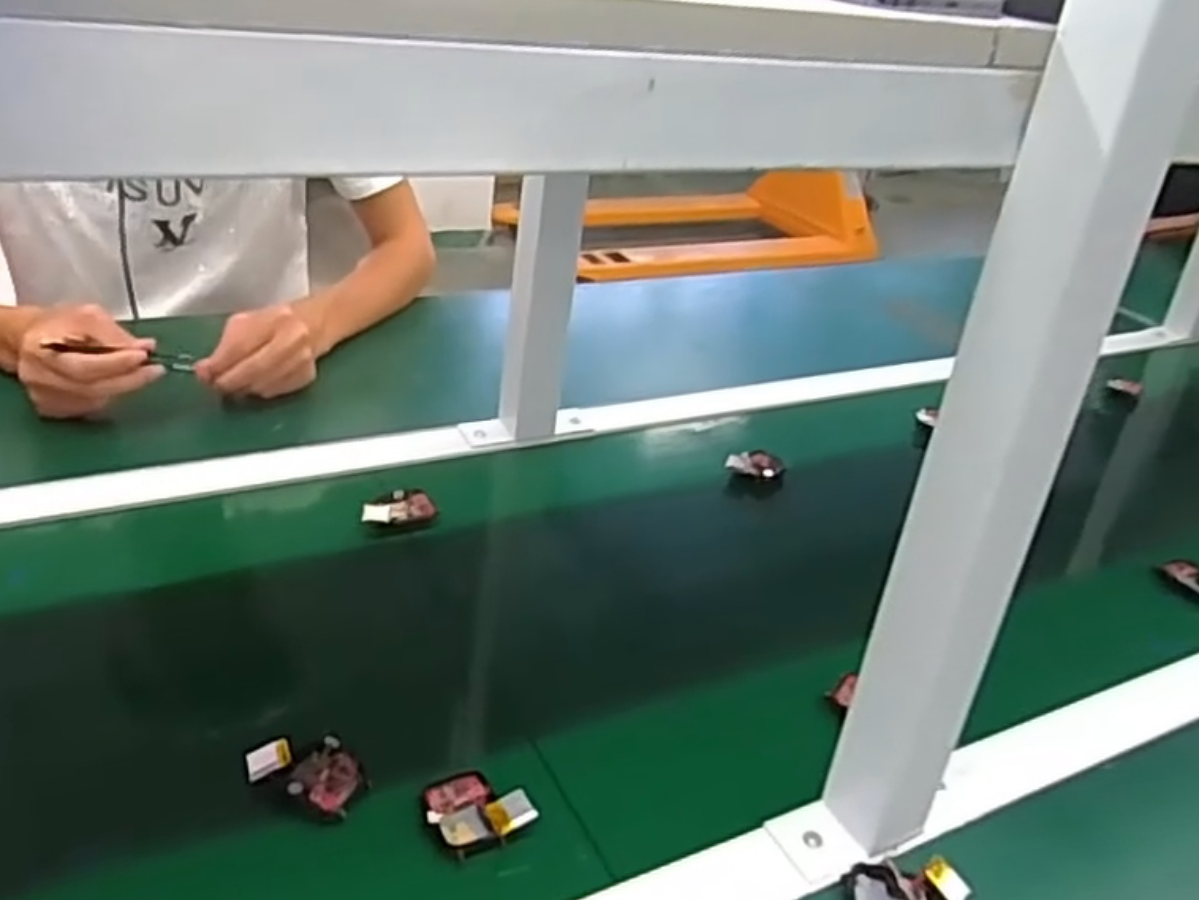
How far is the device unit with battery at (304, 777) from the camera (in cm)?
53.2
